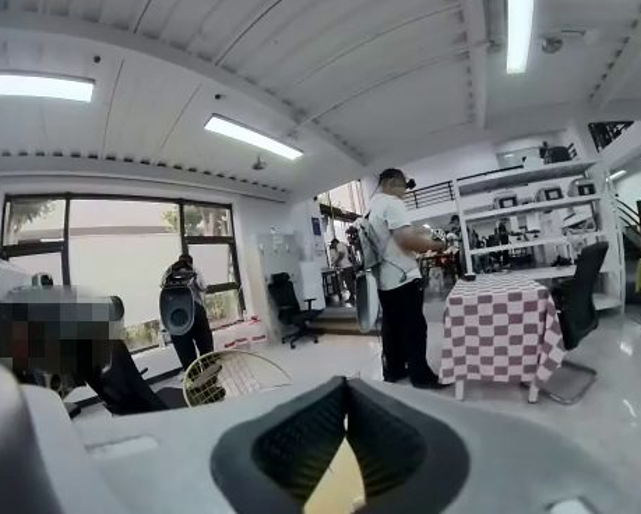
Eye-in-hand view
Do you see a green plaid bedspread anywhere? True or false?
false
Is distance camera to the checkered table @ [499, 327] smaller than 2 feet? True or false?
false
